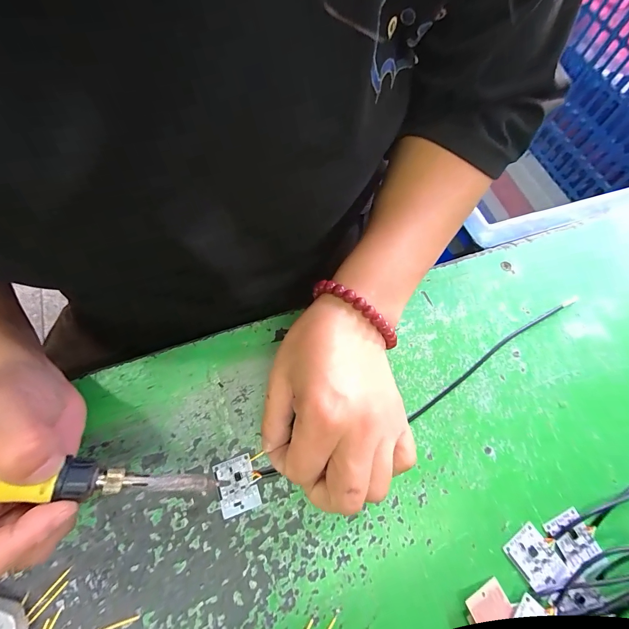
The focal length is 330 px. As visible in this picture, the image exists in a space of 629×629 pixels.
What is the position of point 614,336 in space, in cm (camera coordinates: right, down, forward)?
(24.2, 1.7, 26.5)

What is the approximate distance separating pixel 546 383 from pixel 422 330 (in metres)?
0.097

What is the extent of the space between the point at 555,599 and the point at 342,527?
130mm

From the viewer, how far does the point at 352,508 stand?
16.8 centimetres

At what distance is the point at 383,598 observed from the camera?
192 mm

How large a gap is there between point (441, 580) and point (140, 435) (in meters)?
0.210

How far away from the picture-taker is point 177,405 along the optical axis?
230mm

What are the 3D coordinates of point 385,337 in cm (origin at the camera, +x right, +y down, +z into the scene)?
(4.6, 1.5, 21.3)

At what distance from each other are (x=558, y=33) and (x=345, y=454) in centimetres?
27.3

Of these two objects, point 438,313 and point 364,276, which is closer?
point 364,276

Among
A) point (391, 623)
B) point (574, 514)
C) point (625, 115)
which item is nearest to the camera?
point (391, 623)

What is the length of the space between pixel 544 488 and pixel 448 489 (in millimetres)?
64

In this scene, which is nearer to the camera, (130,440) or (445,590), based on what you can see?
(445,590)

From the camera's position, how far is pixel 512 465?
22.1cm

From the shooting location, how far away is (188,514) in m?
0.206

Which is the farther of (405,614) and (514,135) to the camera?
(514,135)

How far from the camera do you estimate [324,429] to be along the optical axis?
0.549ft

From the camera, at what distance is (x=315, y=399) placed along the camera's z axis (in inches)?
6.79

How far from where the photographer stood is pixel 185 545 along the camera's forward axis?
20.0 centimetres

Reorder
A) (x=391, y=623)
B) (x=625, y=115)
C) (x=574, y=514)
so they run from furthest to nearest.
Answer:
(x=625, y=115), (x=574, y=514), (x=391, y=623)

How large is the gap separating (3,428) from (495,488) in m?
0.269

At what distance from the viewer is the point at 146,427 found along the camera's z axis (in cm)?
22.5

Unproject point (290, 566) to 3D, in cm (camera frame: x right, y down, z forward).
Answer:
(-1.4, 15.0, 19.6)
